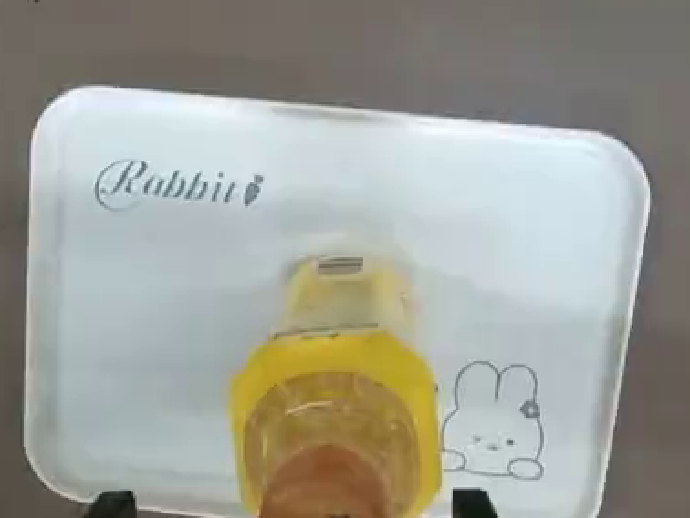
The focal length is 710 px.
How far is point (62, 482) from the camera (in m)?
0.385
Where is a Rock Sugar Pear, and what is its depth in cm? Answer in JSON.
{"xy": [334, 431], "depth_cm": 17.2}
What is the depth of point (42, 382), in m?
0.378
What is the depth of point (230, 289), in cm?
36.6
